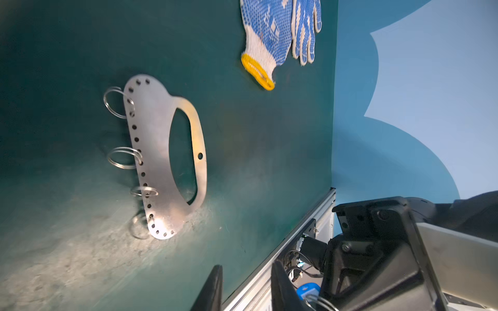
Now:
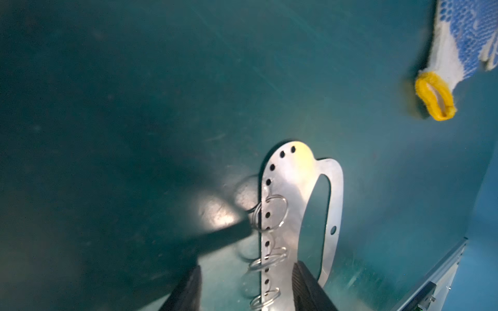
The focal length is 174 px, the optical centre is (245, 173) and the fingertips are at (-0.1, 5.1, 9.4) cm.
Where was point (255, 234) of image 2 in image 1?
[125, 142]
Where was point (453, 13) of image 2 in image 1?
[252, 21]
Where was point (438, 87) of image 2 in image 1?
[256, 66]
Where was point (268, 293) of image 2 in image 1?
[149, 195]
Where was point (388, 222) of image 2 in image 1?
[252, 160]
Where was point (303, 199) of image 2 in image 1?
[165, 123]
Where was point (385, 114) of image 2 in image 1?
[224, 78]
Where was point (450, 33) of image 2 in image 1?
[255, 33]
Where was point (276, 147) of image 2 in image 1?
[131, 75]
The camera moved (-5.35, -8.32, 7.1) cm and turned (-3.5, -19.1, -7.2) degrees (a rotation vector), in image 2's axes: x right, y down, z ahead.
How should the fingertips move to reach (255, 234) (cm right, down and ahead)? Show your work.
Match in image 1: (125, 142)
Lens distortion: small
Corrected for the turn = (125, 142) rotated by (3.5, 19.1, 7.2) degrees = (200, 127)
Shift in y = 127 - 234 = -107 px
Pixels from centre = 127 - 173 = -46 px
Depth = (focal length · move down - pixels from centre · move ahead) / shift = (174 · (-8.32) - (-46) · 7.1) / (-107) = (-1447.68 - (-326.6)) / (-107) = -1121.08 / (-107) = 10.5 cm
Right of the camera ≈ 0.6 cm
Down from the camera ≈ 3.4 cm
Offset = (right, down, depth) - fingertips = (0.6, 3.4, 10.5) - (-0.1, 5.1, 9.4) = (0.7, -1.7, 1.1) cm
Would closing now pinch that exact spot? no
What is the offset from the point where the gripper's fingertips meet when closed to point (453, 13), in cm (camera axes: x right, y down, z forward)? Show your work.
Match in image 1: (252, 21)
Lens distortion: small
Corrected for the turn = (252, 21) rotated by (3.5, 19.1, 7.2) degrees = (339, -9)
Shift in x = 339 - 453 = -114 px
Pixels from centre = 339 - 245 = 94 px
Depth = (focal length · move right - pixels from centre · move ahead) / shift = (174 · (-5.35) - 94 · 7.1) / (-114) = (-930.9 - 667.4) / (-114) = -1598.3 / (-114) = 14.0 cm
Right of the camera ≈ 16.5 cm
Down from the camera ≈ -11.9 cm
Offset = (right, down, depth) - fingertips = (16.5, -11.9, 14.0) - (-0.1, 5.1, 9.4) = (16.6, -17.0, 4.6) cm
Would closing now pinch that exact spot? no
